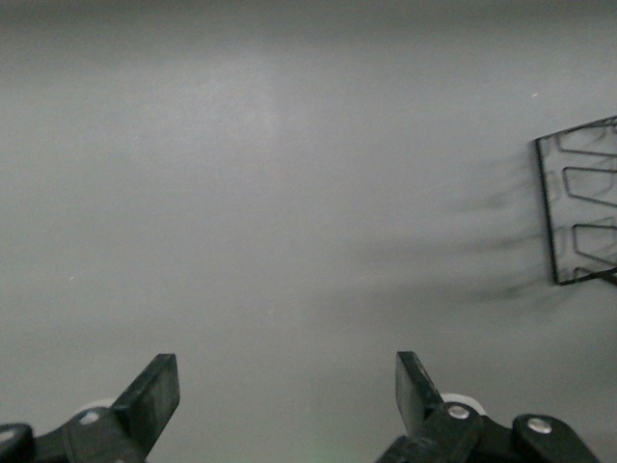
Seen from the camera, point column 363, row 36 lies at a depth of 51.3 centimeters.
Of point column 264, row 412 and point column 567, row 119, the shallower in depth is point column 567, row 119.
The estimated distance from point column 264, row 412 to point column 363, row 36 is 60.7 centimeters.
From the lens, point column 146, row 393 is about 12.3 centimeters away.
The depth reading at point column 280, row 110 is 53.6 centimeters.
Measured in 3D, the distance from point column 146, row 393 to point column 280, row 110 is 47.4 centimeters.
